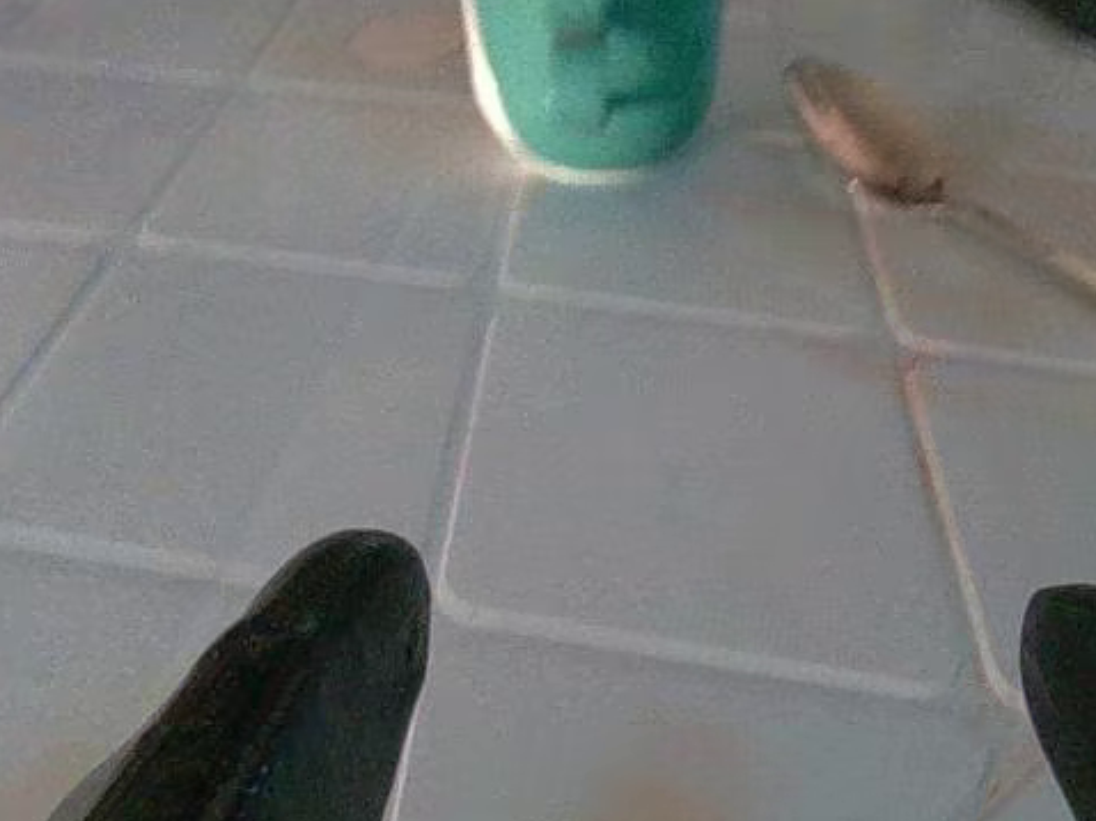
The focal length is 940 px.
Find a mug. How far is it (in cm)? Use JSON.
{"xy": [592, 81], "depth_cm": 25.6}
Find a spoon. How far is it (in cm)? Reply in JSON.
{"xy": [1026, 244], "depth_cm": 27.8}
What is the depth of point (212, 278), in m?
0.256
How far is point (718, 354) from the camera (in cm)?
23.9
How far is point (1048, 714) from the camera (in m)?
0.098
